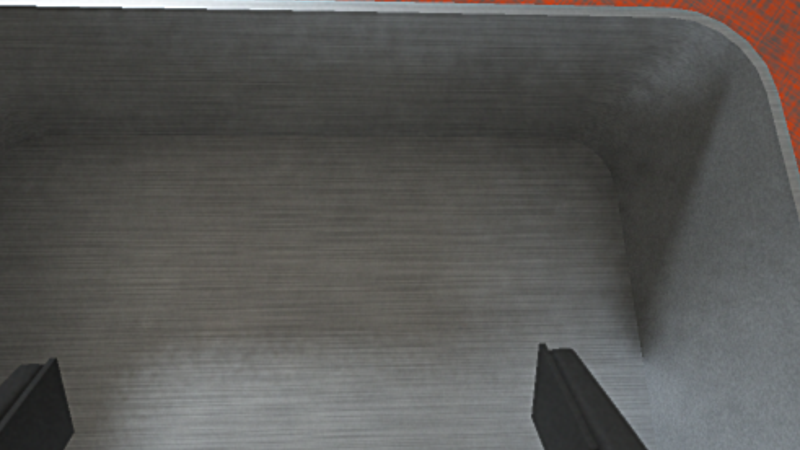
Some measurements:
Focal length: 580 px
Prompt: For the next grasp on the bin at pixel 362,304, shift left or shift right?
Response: right

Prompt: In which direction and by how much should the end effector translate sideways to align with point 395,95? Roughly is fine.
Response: 22 mm to the right

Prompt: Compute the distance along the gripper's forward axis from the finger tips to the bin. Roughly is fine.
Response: around 92 mm

